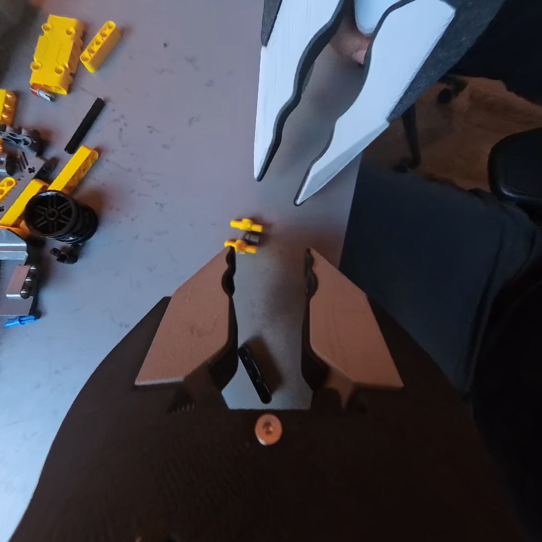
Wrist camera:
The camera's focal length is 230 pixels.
### For the spot at <381, 43> and the spot at <362, 25>, whose distance to the camera is larger?
the spot at <362, 25>

### how about the spot at <511, 184>, is it farther than 6.5 inches from the camera
yes

### distance camera the spot at <364, 345>
[inches]
2.9 inches

